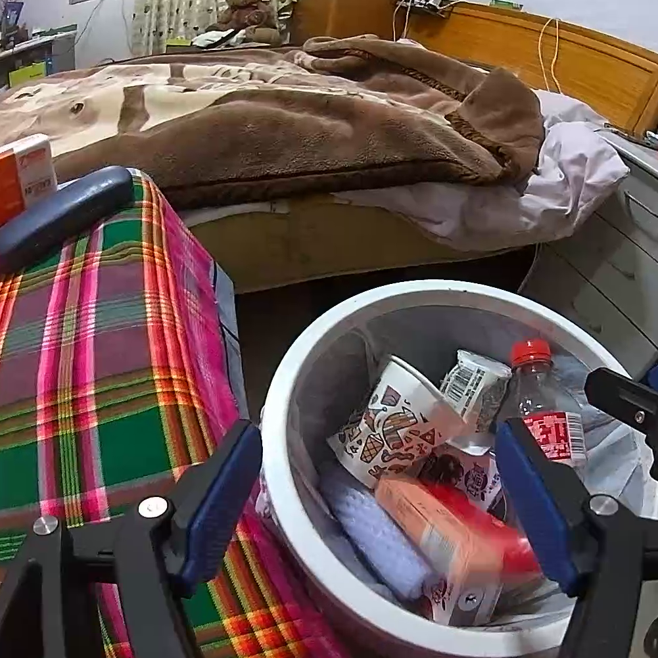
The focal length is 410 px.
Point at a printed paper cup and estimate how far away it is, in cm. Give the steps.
Position in the image: (392, 423)
Edges: (353, 477), (434, 386)
Apparent span = √((434 − 353)² + (477 − 386)²) = 122 px
Real span ≈ 7.8 cm
Distance from the camera = focal length × real span ÷ apparent span = 410 × 7.8 ÷ 122 = 26.2 cm
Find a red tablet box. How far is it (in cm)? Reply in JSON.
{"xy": [451, 541], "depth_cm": 18.0}
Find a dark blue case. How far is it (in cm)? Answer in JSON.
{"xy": [58, 219], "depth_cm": 24.4}
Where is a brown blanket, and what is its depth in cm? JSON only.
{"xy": [267, 133], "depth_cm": 55.0}
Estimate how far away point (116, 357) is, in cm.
19.0
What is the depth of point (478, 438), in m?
0.269
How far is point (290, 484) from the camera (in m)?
0.161
